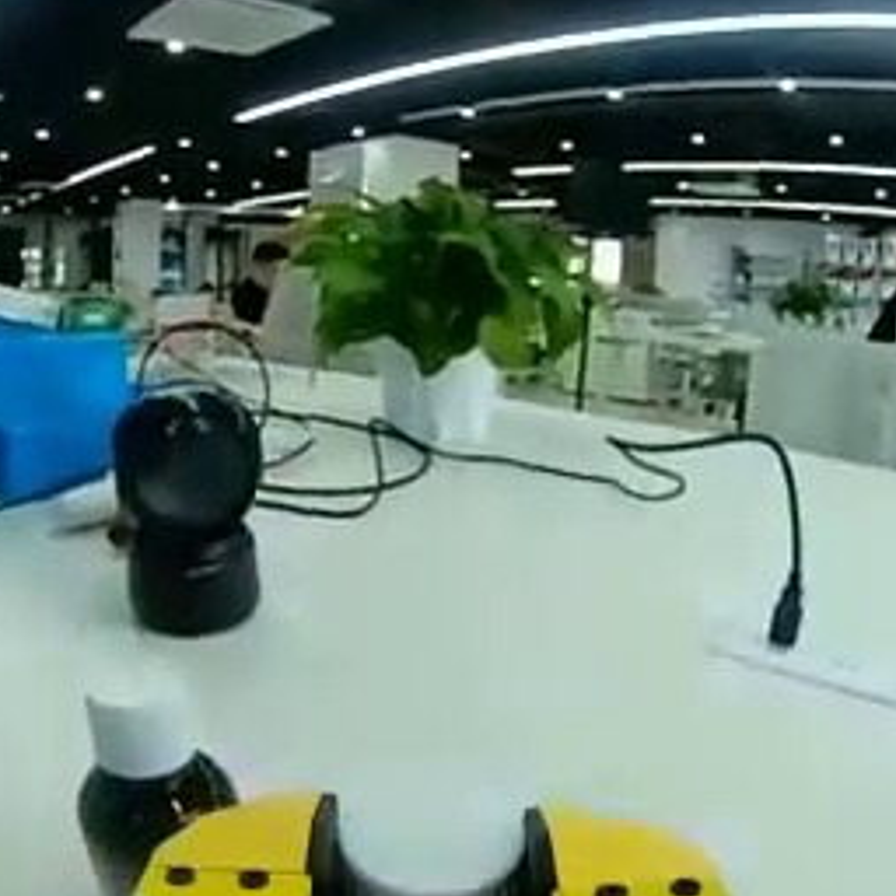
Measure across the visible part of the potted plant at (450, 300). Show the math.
Actual size ≈ 26.5 cm
Edge pixels: (351, 201), (517, 367)
Size in the image = √((517 - 351)² + (367 - 201)²) = 235 px
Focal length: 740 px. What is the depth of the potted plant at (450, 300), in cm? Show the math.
Distance from the camera = focal length × actual size / size in the image = 740 × 26.5 / 235 = 83.4 cm
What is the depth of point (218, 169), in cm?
529.2
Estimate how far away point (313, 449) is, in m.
0.844
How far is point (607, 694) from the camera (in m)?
0.356
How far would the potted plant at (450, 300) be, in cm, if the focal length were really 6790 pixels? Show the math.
Distance from the camera = focal length × actual size / size in the image = 6790 × 26.5 / 235 = 765.7 cm
